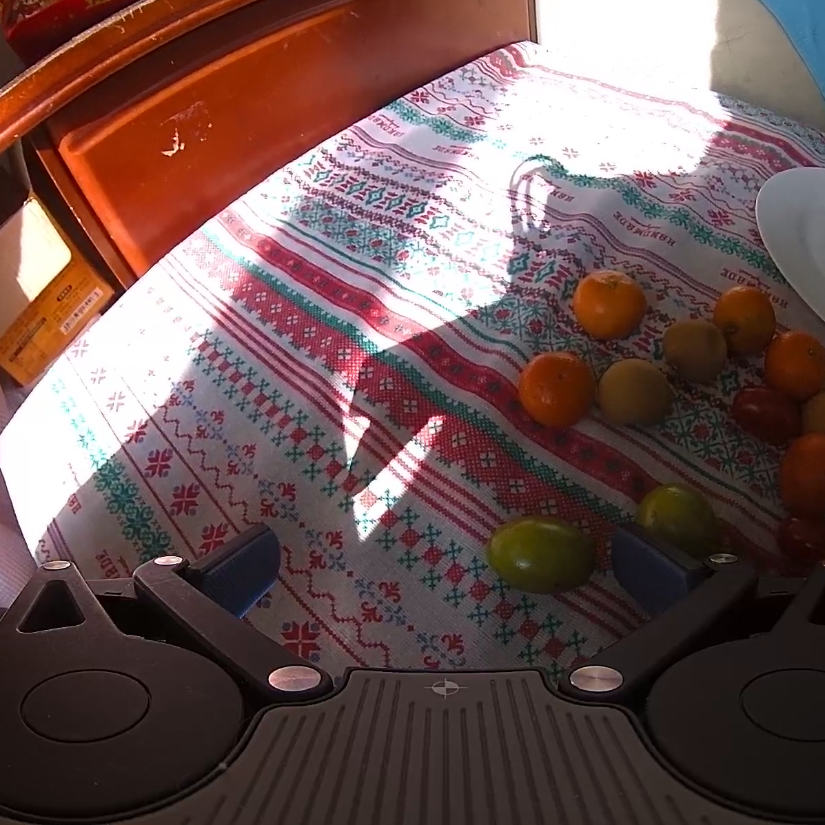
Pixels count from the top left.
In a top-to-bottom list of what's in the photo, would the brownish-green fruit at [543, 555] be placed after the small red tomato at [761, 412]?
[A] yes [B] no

[A]

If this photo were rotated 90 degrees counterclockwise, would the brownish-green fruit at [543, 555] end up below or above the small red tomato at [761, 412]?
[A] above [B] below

[B]

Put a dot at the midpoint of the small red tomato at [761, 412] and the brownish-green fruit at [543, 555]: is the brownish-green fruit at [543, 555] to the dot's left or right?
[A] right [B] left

[B]

